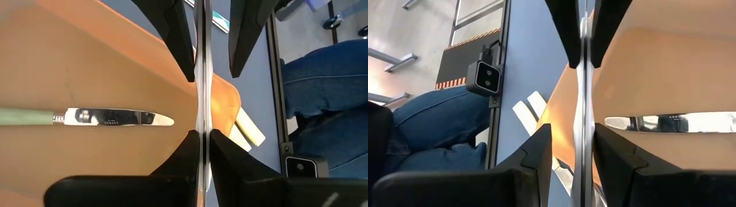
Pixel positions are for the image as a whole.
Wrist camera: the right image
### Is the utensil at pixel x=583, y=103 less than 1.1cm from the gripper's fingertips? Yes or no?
no

